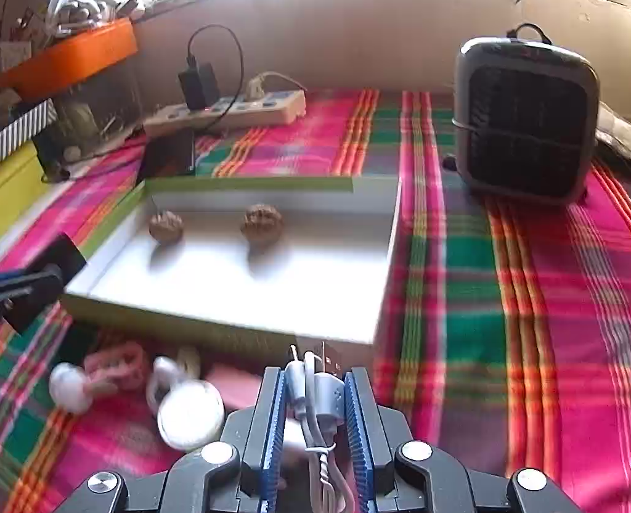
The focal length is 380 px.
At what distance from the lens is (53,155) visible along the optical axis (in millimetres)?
580

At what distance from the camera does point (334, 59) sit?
1.867ft

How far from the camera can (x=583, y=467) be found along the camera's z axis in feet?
0.429

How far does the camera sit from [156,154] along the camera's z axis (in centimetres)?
45.7

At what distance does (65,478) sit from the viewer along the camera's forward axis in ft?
0.524

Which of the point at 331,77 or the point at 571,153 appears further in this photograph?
the point at 331,77

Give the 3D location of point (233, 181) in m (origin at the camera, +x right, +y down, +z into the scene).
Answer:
(-0.070, -0.064, 0.315)

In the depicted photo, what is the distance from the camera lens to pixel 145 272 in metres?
0.288

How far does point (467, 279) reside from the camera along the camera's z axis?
0.237 meters

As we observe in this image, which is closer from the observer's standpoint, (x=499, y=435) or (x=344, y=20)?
(x=499, y=435)

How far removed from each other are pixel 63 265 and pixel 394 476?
0.215 meters

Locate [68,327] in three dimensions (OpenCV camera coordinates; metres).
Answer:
(-0.201, 0.054, 0.256)

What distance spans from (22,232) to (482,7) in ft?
2.426

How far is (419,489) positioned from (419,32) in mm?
609

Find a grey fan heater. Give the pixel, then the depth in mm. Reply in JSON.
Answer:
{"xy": [526, 116], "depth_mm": 239}

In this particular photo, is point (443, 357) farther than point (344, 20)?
No

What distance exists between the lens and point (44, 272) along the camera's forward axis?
0.598 ft

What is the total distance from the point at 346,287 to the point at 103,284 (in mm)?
204

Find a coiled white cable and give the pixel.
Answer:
(320,406)
